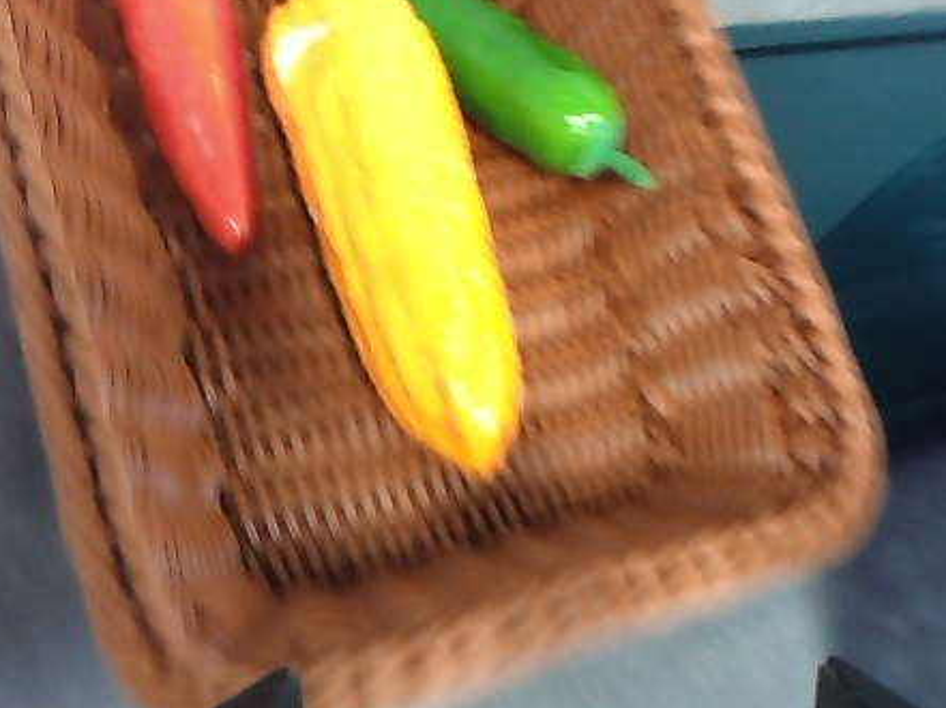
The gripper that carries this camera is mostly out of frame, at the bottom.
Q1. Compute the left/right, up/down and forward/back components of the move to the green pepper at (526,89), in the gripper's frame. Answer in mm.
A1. left by 12mm; up by 72mm; forward by 204mm

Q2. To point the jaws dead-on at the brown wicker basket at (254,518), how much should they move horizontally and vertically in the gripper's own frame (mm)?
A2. left by 84mm; down by 36mm

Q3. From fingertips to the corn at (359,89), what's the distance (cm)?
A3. about 19.0cm

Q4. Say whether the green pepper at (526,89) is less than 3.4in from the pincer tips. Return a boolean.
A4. false

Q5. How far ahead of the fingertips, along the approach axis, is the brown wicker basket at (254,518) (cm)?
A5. about 13.4cm

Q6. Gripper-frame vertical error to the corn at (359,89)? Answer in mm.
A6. up by 71mm

